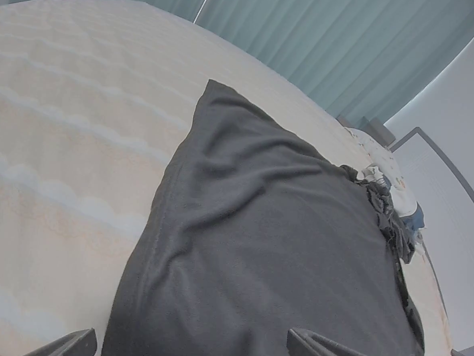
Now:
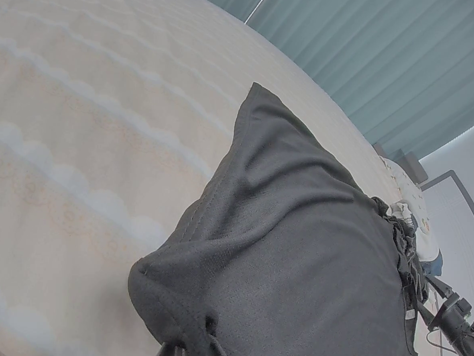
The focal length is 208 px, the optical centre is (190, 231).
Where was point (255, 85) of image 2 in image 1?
[210, 82]
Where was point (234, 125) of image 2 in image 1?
[192, 119]
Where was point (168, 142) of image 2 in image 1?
[138, 147]
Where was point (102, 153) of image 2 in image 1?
[82, 165]
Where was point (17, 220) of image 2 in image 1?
[18, 234]
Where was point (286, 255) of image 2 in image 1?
[262, 227]
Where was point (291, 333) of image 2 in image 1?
[281, 294]
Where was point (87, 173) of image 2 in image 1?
[72, 184]
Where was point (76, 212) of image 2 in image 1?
[69, 218]
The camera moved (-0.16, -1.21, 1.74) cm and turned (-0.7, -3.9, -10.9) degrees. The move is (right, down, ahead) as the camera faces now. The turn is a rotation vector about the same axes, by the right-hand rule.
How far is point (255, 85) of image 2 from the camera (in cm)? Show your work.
Match in image 1: (210, 82)
Lens distortion: too large to triangulate
Depth by eye ~ 28.3 cm
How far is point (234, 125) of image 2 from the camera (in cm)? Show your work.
Match in image 1: (192, 119)
Lens distortion: too large to triangulate
Depth by eye ~ 21.3 cm
